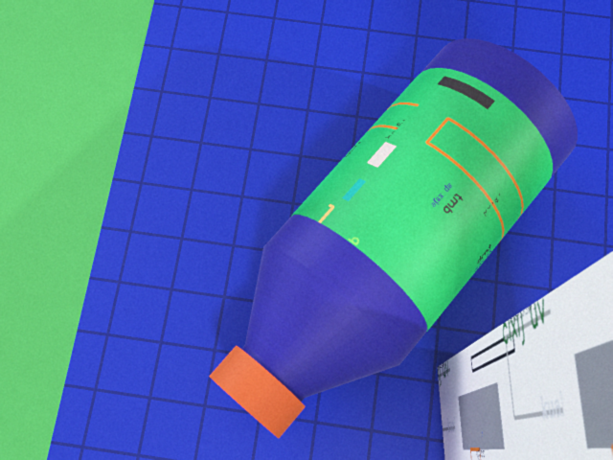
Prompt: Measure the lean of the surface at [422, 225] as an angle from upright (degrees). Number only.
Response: 73

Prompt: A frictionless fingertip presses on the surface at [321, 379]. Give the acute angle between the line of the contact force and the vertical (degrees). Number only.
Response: 60

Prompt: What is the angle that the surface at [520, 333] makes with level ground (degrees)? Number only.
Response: 90

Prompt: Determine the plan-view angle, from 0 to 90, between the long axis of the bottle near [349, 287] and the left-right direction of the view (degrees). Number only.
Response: 49

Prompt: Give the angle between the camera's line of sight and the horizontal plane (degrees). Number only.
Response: 73

